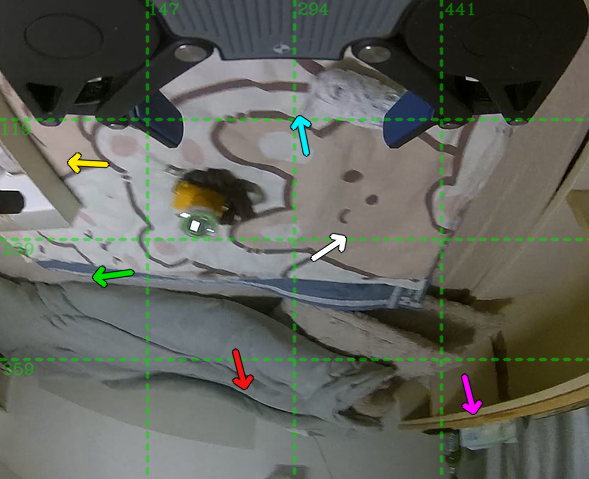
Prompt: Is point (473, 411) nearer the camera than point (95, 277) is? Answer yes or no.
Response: yes

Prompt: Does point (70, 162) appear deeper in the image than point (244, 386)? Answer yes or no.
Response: no

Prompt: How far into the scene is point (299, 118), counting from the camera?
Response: 12.3 in

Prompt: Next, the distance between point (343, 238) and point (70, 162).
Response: 17.5 in

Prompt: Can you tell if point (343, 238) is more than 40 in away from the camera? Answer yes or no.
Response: no

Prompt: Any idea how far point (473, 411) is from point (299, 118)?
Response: 27.7 in

